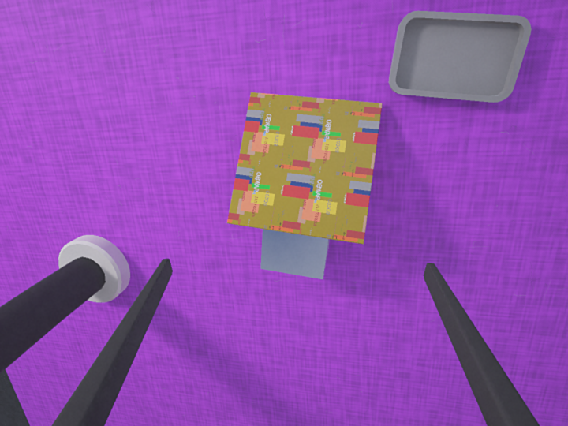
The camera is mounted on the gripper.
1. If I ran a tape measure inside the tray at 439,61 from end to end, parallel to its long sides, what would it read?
8.7 cm.
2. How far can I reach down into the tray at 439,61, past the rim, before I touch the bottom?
0.8 cm.
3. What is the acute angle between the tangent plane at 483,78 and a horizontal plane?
0 degrees.
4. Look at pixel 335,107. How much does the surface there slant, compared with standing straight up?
61 degrees.
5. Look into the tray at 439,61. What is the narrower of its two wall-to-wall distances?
5.3 cm.
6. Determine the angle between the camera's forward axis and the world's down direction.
24 degrees.
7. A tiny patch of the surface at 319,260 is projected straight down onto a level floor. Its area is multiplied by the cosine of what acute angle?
0 degrees.
